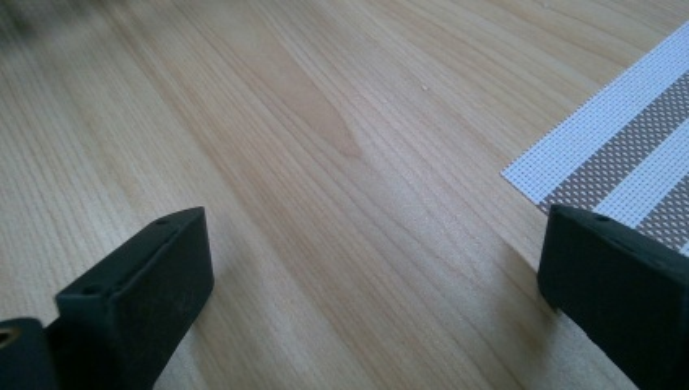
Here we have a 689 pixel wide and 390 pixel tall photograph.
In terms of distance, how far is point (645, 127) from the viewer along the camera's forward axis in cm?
12.0

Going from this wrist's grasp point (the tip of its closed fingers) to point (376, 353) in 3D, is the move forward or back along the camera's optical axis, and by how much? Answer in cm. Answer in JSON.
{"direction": "back", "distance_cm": 2.4}

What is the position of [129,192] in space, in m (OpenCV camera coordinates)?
(-0.067, -0.001, 0.109)

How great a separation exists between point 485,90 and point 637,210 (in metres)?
0.06

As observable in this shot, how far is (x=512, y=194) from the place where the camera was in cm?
10.9

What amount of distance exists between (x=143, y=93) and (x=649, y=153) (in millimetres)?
175

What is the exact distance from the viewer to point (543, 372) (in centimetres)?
8.6

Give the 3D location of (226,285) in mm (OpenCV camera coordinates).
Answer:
(-32, 25, 96)

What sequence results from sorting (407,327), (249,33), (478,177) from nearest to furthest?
(407,327), (478,177), (249,33)

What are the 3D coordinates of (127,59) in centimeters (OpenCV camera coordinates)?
(-8.4, -5.3, 13.6)

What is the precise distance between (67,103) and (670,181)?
0.672 ft

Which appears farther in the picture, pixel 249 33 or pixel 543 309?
pixel 249 33

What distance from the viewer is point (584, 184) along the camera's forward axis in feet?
0.36

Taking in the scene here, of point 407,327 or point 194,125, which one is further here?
point 194,125

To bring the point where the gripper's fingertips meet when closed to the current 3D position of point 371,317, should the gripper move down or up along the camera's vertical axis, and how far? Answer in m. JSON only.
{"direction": "down", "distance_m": 0.026}

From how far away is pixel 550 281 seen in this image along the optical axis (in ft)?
0.28

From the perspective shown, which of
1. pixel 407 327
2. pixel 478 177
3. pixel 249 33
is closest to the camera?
pixel 407 327

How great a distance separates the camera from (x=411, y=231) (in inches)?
4.07

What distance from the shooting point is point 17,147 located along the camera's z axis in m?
0.12

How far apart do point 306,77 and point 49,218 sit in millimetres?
94

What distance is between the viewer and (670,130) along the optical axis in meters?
0.12

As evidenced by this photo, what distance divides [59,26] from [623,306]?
20.6 cm

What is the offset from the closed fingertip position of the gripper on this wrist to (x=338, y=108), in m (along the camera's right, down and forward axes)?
(-0.011, -0.037, 0.012)

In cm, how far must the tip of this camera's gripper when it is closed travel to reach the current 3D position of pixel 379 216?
0.7

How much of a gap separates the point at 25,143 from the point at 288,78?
0.299ft

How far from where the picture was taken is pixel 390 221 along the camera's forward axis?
0.10 m
